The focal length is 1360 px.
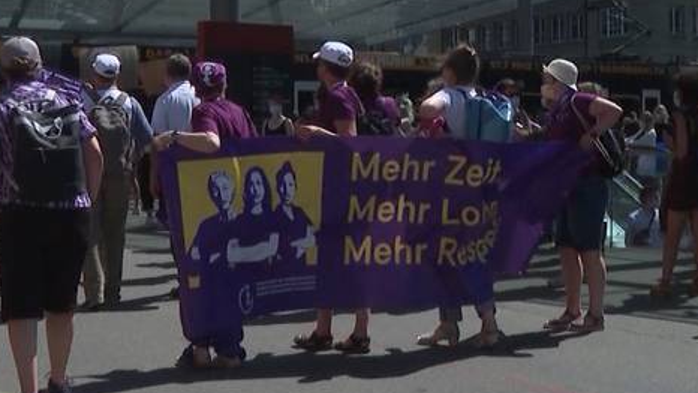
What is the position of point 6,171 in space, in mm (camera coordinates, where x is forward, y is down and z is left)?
(6201, -113, 1543)

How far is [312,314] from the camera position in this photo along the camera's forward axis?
989 cm

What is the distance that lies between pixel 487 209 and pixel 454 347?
877 mm

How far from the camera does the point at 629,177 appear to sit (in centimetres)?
1447

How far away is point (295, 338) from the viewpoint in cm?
854

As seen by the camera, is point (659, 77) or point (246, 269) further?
point (659, 77)

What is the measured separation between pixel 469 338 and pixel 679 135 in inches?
105

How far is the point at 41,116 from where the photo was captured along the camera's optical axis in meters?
6.27

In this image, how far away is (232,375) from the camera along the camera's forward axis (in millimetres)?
7563

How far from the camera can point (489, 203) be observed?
28.0 ft

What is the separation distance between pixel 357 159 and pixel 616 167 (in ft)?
5.96

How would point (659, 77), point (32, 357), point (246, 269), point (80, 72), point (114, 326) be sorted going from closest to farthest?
point (32, 357) < point (246, 269) < point (114, 326) < point (80, 72) < point (659, 77)

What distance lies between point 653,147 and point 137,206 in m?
8.46

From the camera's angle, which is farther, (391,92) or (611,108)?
(391,92)

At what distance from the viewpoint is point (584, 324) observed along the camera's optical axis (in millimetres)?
9001

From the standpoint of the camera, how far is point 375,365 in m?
7.85

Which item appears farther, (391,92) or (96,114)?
(391,92)

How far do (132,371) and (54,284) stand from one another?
155cm

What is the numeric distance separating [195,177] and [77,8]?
45.9 m

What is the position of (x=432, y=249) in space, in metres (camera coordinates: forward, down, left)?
(8.35, 0.32, -0.51)

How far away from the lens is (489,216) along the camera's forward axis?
8.54m

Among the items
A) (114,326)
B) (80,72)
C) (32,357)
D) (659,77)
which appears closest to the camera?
(32,357)

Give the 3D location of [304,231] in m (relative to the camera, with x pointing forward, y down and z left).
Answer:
(8.03, 0.20, 0.26)
